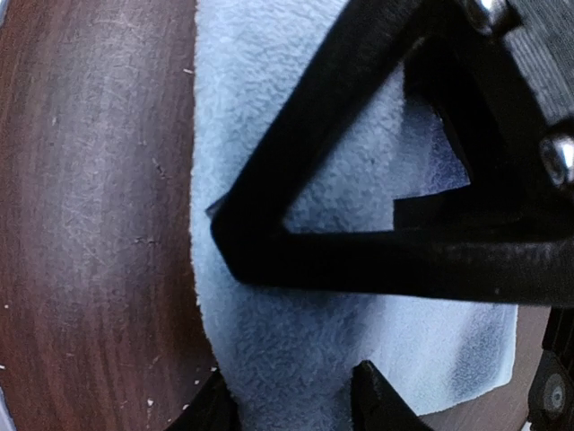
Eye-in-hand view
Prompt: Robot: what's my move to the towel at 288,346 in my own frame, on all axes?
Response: Left: 0.2 cm / up: 2.8 cm / back: 1.0 cm

